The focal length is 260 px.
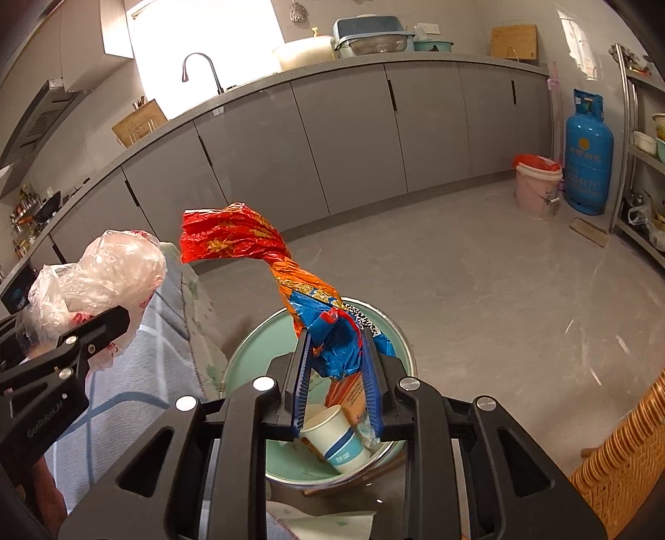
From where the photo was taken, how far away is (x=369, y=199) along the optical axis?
3.901 feet

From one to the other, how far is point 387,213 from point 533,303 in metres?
0.81

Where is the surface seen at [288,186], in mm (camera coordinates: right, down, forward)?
(-197, -381, 1073)

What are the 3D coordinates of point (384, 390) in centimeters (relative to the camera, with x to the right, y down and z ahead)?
(1.6, 3.8, 7.5)

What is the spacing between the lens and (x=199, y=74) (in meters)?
0.99

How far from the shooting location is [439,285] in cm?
81.9

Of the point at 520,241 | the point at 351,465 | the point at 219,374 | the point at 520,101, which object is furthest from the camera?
the point at 520,101

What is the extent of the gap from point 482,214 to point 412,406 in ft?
4.07

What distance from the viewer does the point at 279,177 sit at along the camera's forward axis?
1.04 m

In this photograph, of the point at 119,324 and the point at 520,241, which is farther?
the point at 520,241

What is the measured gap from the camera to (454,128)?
1021mm

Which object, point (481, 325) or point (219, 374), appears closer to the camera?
point (219, 374)

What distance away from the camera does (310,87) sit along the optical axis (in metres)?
0.83

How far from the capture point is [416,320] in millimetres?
739

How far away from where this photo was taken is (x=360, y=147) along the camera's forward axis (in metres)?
1.02

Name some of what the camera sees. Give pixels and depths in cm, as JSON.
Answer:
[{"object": "paper cup", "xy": [336, 437], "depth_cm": 27.1}, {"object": "twisted red-orange-blue wrapper", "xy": [266, 245], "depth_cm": 15.0}]

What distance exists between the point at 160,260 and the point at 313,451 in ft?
1.11

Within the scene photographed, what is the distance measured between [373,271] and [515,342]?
1.859 feet
